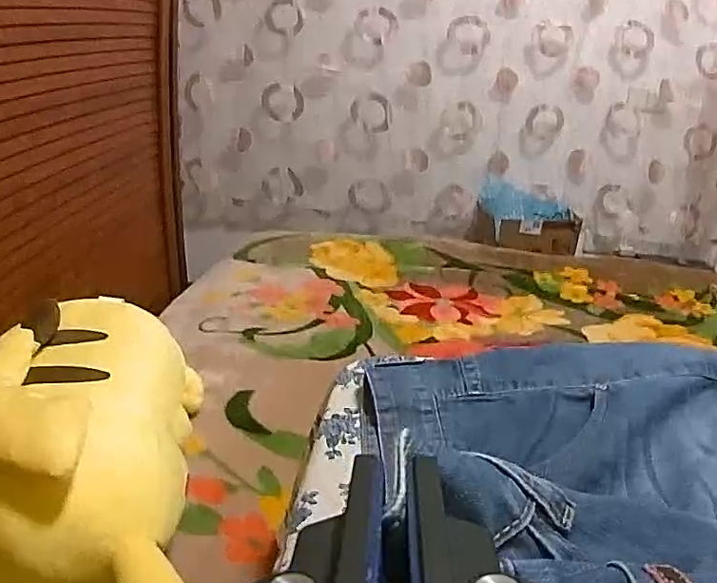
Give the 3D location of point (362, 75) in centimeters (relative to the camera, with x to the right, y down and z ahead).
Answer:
(0.7, -77.6, 200.9)

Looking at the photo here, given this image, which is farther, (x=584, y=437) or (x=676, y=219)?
(x=676, y=219)

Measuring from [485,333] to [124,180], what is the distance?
0.760 meters

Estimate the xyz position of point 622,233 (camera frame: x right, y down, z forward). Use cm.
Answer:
(102.8, -23.7, 212.6)

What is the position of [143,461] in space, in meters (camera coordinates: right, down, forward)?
(-0.204, 0.156, 0.507)

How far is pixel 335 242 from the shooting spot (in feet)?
4.777

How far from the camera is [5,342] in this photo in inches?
21.06

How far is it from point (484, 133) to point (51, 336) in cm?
178.4

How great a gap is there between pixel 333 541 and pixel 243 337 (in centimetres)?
89.8

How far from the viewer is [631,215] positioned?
209.4 cm

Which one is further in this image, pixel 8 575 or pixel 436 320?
pixel 436 320

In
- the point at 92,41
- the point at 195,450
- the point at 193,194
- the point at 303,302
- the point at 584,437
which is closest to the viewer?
the point at 584,437

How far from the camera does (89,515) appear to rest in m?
0.426

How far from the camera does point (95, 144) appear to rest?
2.952 feet

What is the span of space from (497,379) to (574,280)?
1.055m

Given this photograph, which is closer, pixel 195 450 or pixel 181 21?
pixel 195 450

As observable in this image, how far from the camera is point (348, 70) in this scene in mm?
2008

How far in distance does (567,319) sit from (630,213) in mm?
1133

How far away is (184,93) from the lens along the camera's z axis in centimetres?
207.4

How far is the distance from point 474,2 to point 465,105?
0.386 meters

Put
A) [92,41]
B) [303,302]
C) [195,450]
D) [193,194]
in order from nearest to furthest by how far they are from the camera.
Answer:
[195,450], [92,41], [303,302], [193,194]

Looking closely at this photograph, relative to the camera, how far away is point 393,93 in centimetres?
202.8

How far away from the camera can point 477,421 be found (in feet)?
1.296
